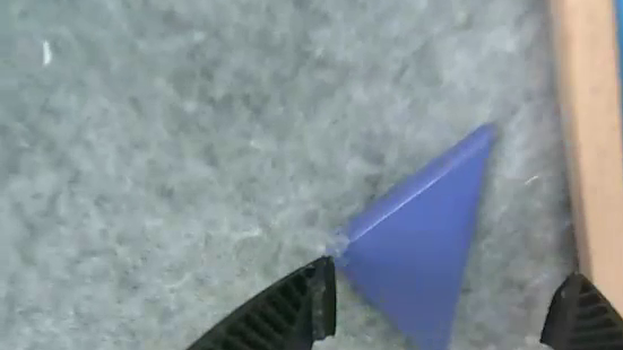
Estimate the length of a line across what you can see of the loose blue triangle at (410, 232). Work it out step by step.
True size ≈ 2.9 cm
Endpoints: (351, 219), (469, 245)
Size in pixels = √((469 - 351)² + (245 - 219)²) = 121 px
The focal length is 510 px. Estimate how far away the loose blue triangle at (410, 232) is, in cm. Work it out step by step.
Distance = focal length · true size / size in pixels = 510 · 2.9 / 121 = 12.2 cm
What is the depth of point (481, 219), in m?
0.132
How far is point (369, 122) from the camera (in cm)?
12.1
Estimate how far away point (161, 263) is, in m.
0.135
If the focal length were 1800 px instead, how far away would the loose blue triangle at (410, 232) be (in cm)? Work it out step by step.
Distance = focal length · true size / size in pixels = 1800 · 2.9 / 121 = 43.1 cm
